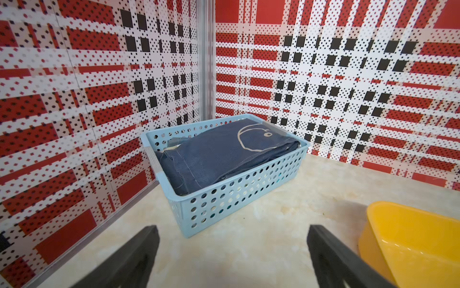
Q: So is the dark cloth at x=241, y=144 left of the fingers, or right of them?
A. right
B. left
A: A. right
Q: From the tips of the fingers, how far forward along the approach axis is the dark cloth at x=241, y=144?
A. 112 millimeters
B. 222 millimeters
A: B. 222 millimeters
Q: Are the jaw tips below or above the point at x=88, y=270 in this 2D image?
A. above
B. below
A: A. above
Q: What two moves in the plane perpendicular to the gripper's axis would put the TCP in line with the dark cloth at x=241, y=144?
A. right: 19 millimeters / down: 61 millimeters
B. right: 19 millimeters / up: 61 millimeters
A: A. right: 19 millimeters / down: 61 millimeters
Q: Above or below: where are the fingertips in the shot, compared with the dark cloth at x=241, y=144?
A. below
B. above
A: A. below
